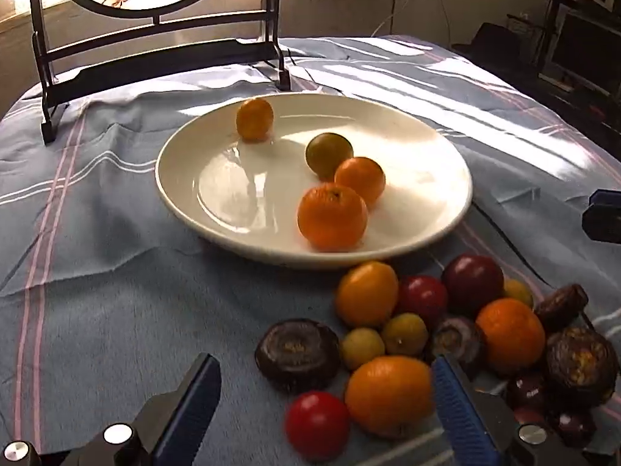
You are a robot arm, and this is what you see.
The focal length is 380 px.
Q1. Which of these two is further from the camera: the small orange at (254, 119), the monitor at (598, 55)?
A1. monitor

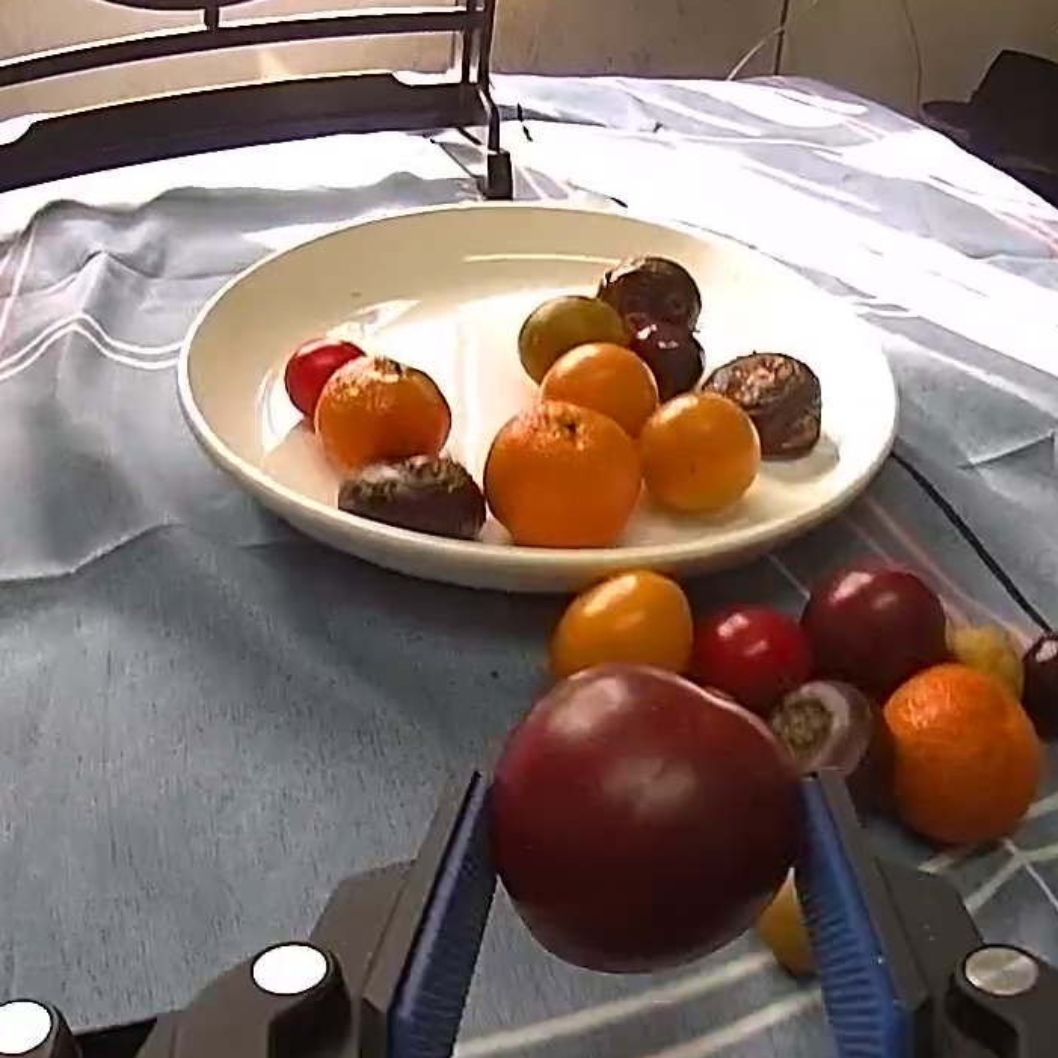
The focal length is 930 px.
Q2. Which of these two is further from the camera: the round dark-red plum at (646, 838), the white plate at (850, 468)?
A2. white plate

